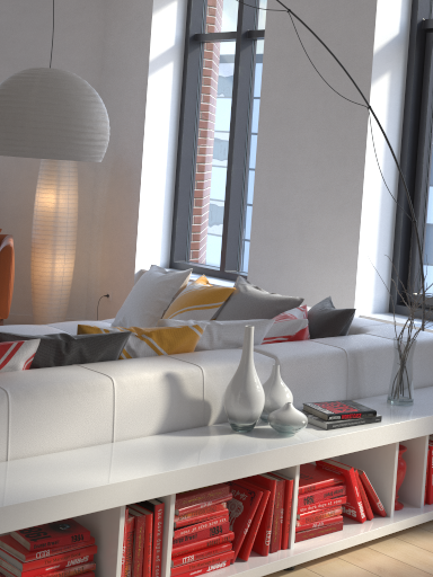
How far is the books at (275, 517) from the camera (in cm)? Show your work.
Endpoints: (273, 473), (277, 551)
True span: about 29.3 cm
Span in the image = sqrt((277 - 273)^2 + (551 - 473)^2) = 78 px
Focal length: about 1000 px
Depth = focal length * true span / span in the image = 1000 * 29.3 / 78 = 375.6 cm
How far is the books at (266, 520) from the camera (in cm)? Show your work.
Endpoints: (252, 475), (268, 554)
True span: about 30.1 cm
Span in the image = sqrt((268 - 252)^2 + (554 - 475)^2) = 81 px
Depth = focal length * true span / span in the image = 1000 * 30.1 / 81 = 371.6 cm
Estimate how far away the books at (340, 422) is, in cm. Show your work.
Endpoints: (307, 422), (381, 421)
True span: about 30.0 cm
Span in the image = sqrt((381 - 307)^2 + (422 - 421)^2) = 74 px
Depth = focal length * true span / span in the image = 1000 * 30.0 / 74 = 405.4 cm
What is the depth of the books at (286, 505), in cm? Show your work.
Endpoints: (275, 471), (288, 548)
True span: about 29.6 cm
Span in the image = sqrt((288 - 275)^2 + (548 - 471)^2) = 78 px
Depth = focal length * true span / span in the image = 1000 * 29.6 / 78 = 379.5 cm
